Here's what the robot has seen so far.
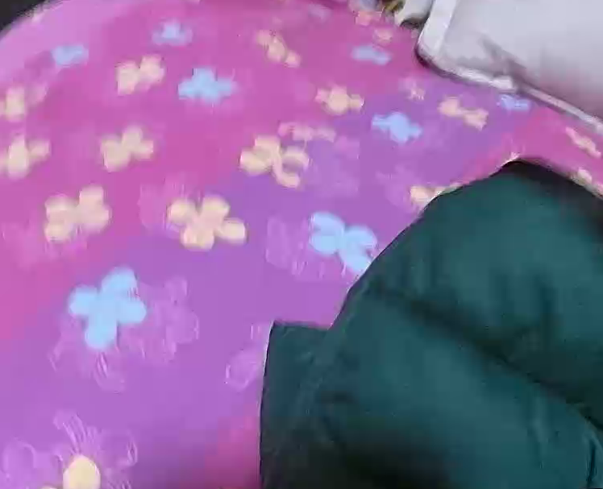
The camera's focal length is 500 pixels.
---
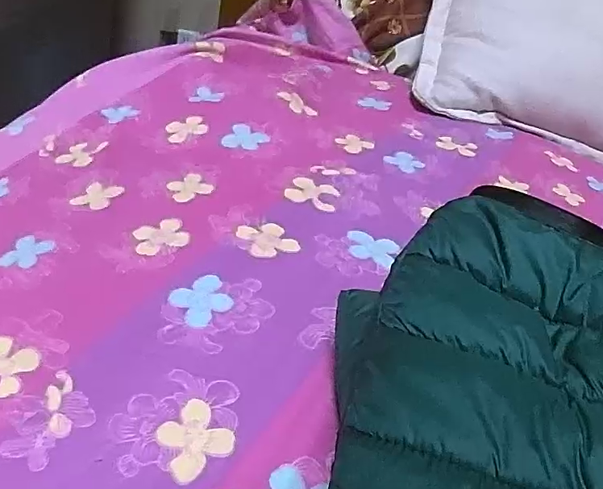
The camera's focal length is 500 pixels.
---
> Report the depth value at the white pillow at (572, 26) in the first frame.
47.4 cm.
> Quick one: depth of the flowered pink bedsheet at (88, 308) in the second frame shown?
27.3 cm.
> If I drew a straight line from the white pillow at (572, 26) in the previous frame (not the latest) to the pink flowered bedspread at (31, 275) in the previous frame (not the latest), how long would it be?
56.5 cm.
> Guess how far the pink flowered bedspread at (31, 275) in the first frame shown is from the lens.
21.6 cm.
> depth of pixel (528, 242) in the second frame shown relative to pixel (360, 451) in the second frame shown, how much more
5.0 cm.
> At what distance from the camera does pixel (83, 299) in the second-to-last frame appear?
20.9 cm.
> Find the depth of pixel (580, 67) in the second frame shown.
57.0 cm.
